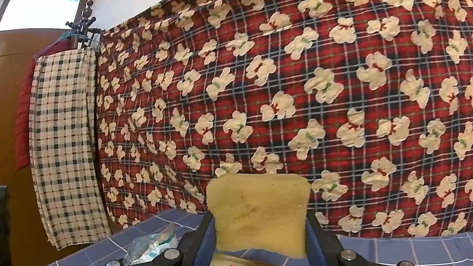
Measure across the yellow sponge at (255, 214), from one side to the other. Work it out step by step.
Actual size ≈ 4.2 cm
Edge pixels: (253, 247), (259, 174)
Size in the image = √((259 - 253)² + (247 - 174)²) = 73 px
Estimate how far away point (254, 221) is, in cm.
10.7
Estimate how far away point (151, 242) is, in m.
0.171
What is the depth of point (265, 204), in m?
0.105
